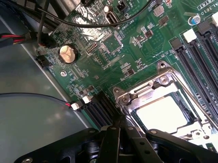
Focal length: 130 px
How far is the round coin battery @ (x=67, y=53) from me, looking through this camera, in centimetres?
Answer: 15.1 centimetres
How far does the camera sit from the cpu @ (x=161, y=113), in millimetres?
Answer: 143 millimetres
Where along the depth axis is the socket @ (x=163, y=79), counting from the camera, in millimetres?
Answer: 131 millimetres
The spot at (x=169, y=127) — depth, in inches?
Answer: 5.8 inches
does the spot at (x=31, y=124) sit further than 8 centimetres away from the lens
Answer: Yes
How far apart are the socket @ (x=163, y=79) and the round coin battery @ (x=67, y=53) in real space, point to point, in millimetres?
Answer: 106 millimetres
